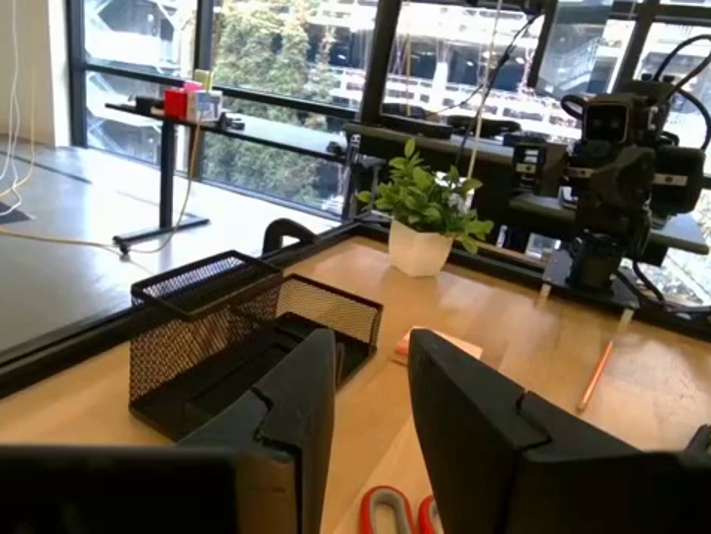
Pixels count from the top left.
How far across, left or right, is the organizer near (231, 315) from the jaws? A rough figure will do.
Left by 0.08 m

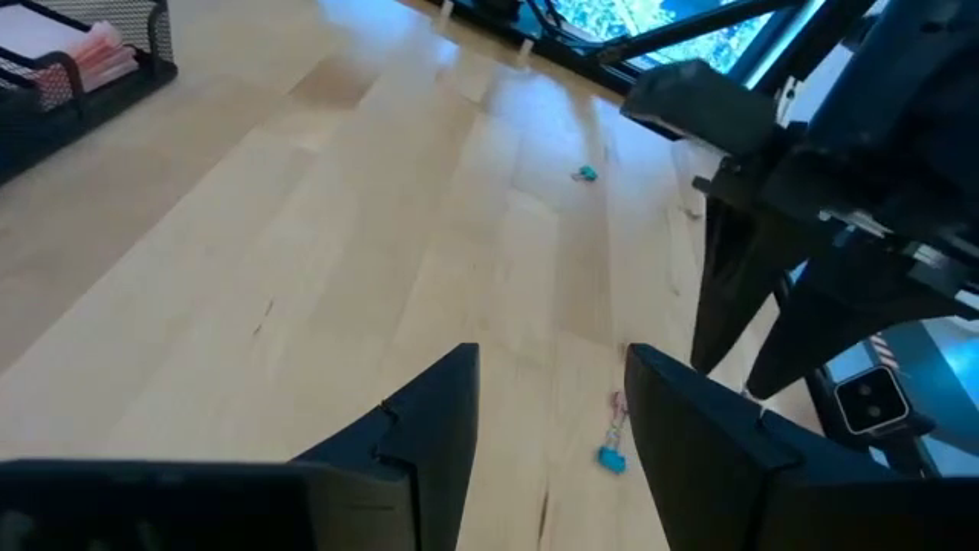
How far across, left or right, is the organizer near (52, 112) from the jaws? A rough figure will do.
Left by 0.24 m

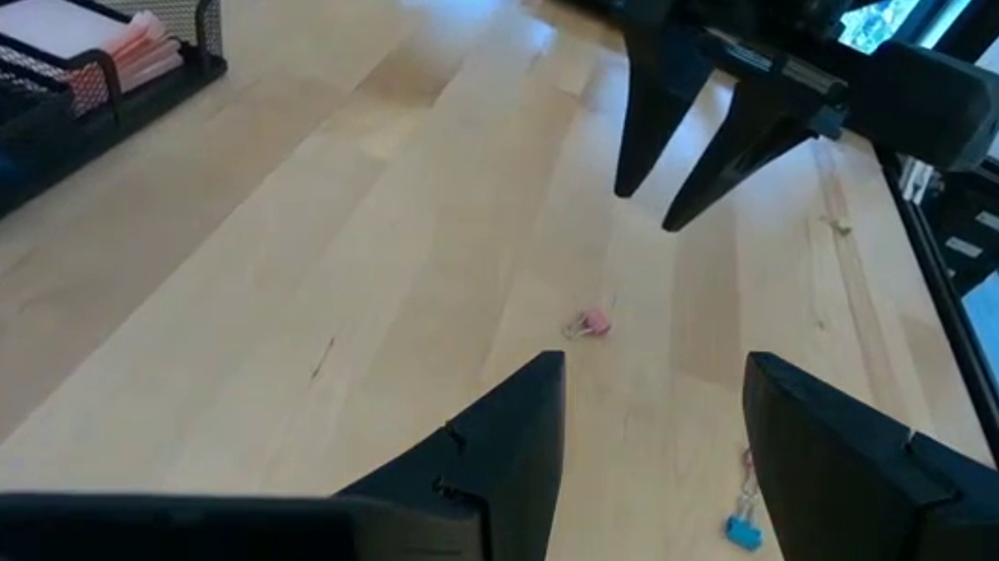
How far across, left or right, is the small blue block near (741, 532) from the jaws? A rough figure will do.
Right by 0.06 m

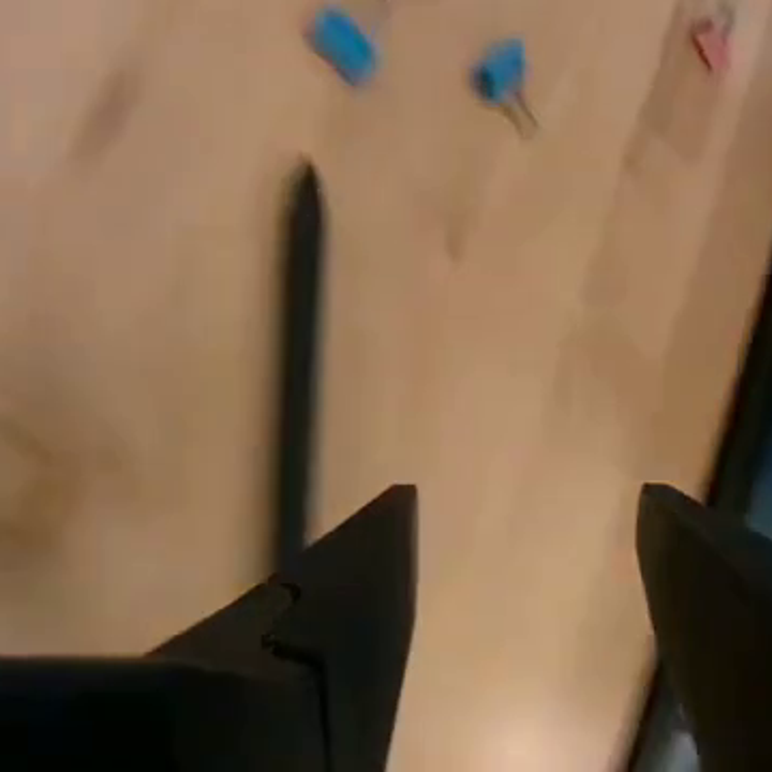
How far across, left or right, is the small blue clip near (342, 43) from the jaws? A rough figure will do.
Left by 0.04 m

